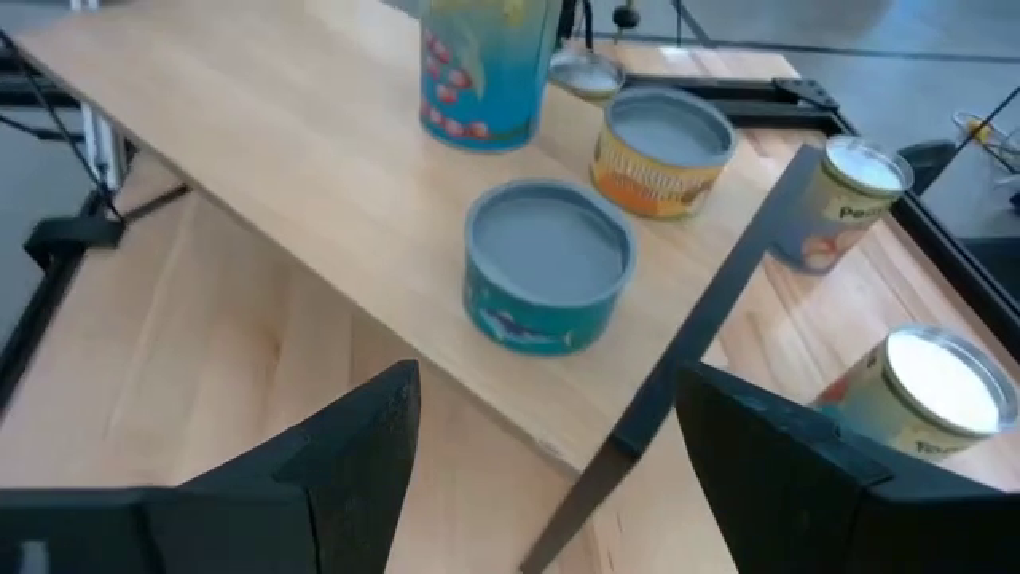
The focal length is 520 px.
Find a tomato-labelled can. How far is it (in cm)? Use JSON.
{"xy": [666, 141], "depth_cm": 25.1}
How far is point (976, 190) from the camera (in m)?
2.144
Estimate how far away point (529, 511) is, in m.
0.303
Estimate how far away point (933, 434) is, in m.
0.271
